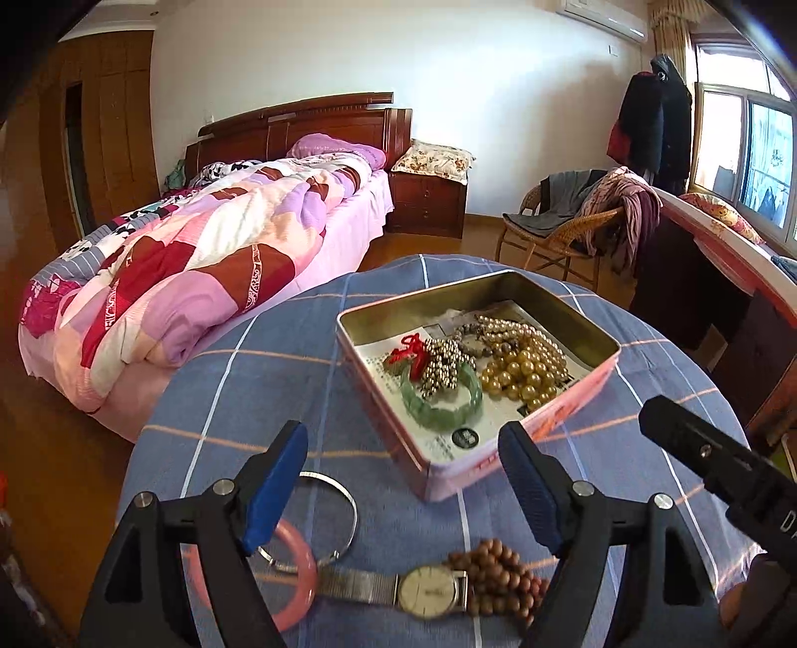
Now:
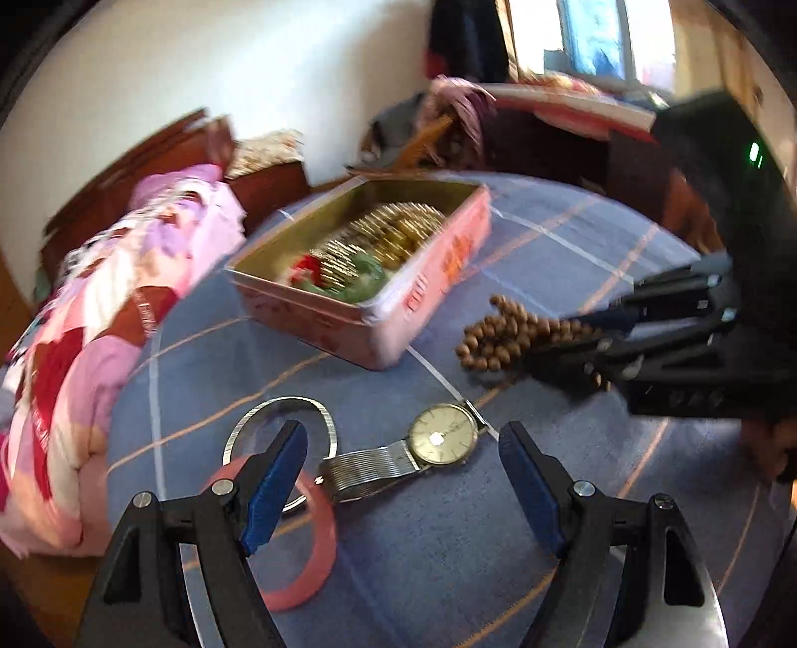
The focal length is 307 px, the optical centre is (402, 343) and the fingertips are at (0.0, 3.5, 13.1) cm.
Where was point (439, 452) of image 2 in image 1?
[414, 603]
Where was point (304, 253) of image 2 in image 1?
[419, 330]
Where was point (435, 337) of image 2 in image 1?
[486, 494]
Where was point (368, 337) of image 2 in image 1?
[426, 482]
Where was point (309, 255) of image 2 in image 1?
[420, 339]
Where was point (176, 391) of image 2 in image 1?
[242, 398]
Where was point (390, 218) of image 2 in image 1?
[515, 333]
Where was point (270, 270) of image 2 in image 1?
[380, 328]
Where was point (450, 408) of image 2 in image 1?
[447, 575]
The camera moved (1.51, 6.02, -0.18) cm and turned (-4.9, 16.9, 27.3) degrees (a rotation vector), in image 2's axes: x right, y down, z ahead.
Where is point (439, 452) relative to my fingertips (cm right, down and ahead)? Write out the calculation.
Match in image 1: (414, 603)
Lens distortion: too large to triangulate
Depth by eye ≈ 12.7 cm
Right of the camera ≈ 1.6 cm
Down from the camera ≈ 4.7 cm
Offset = (right, down, depth) − fingertips = (1.6, 4.7, 12.7) − (0.0, 3.5, 13.1) = (1.6, 1.2, -0.4) cm
Would closing now pinch that exact spot? maybe
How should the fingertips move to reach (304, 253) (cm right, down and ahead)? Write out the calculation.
Match in image 1: (419, 330)
Lens distortion: too large to triangulate
Depth by eye ≈ 28.1 cm
Right of the camera ≈ -9.6 cm
Down from the camera ≈ -8.9 cm
Offset = (right, down, depth) − fingertips = (-9.6, -8.9, 28.1) − (0.0, 3.5, 13.1) = (-9.6, -12.4, 15.0) cm
Would closing now pinch that exact spot? no
